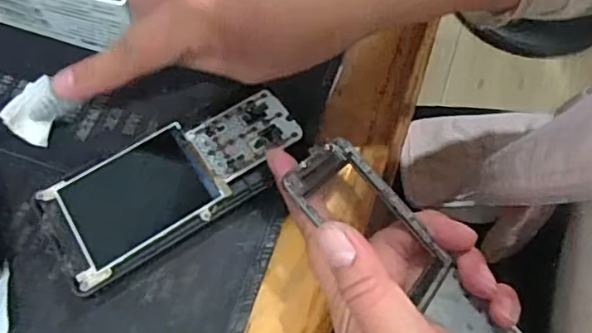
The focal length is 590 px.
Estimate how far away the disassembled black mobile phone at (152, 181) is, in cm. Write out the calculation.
Edge pixels: (58, 251), (300, 127)
Physical span across the view ≈ 13.5 cm
Span in the image = sqrt((300 - 58)^2 + (251 - 127)^2) = 272 px
Depth = focal length * physical span / span in the image = 590 * 13.5 / 272 = 29.3 cm
